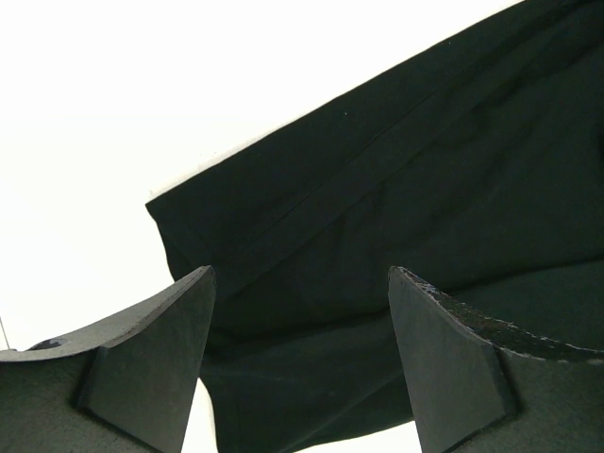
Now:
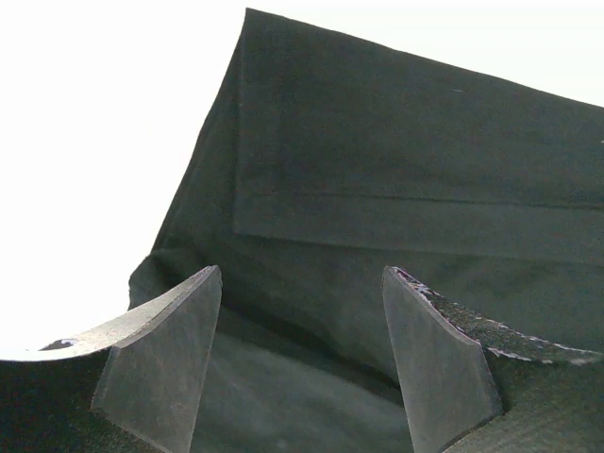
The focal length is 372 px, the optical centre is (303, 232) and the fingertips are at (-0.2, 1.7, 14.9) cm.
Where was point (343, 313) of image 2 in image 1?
[305, 299]
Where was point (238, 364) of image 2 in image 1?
[265, 364]
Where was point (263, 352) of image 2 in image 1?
[271, 348]
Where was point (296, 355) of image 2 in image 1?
[294, 338]
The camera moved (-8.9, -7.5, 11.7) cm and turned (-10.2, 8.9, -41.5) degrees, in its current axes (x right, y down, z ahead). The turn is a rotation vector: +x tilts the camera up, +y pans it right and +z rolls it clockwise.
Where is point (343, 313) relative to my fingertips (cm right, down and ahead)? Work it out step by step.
Match in image 1: (305, 299)
Lens distortion: small
Corrected for the turn = (305, 299) rotated by (10.2, -8.9, 41.5) degrees = (230, 202)
Shift in x = 230 - 343 = -113 px
Pixels from centre = 230 - 303 = -73 px
Depth = (focal length × move right - pixels from centre × move ahead) / shift = (372 × (-8.9) - (-73) × 11.7) / (-113) = (-3310.8 - (-854.1)) / (-113) = -2456.7 / (-113) = 21.7 cm
Right of the camera = (x - centre x) × depth / focal length = (343 - 303) × 21.7 / 372 = 2.3 cm
Down from the camera = (y - centre y) × depth / focal length = (313 - 232) × 21.7 / 372 = 4.7 cm
From the fingertips = (right, down, depth) - fingertips = (2.3, 4.7, 21.7) - (-0.2, 1.7, 14.9) = (2.5, 3.0, 6.8) cm
Between the fingers? no
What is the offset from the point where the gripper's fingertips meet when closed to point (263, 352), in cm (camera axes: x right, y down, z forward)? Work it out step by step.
Match in image 1: (271, 348)
Lens distortion: small
Corrected for the turn = (271, 348) rotated by (10.2, -8.9, 41.5) degrees = (171, 217)
Shift in y = 217 - 352 = -135 px
Pixels from centre = 217 - 232 = -15 px
Depth = (focal length × move down - pixels from centre × move ahead) / shift = (372 × (-7.5) - (-15) × 11.7) / (-135) = (-2790 - (-175.5)) / (-135) = -2614.5 / (-135) = 19.4 cm
Right of the camera = (x - centre x) × depth / focal length = (263 - 303) × 19.4 / 372 = -2.1 cm
Down from the camera = (y - centre y) × depth / focal length = (352 - 232) × 19.4 / 372 = 6.3 cm
From the fingertips = (right, down, depth) - fingertips = (-2.1, 6.3, 19.4) - (-0.2, 1.7, 14.9) = (-1.9, 4.6, 4.5) cm
Between the fingers? no
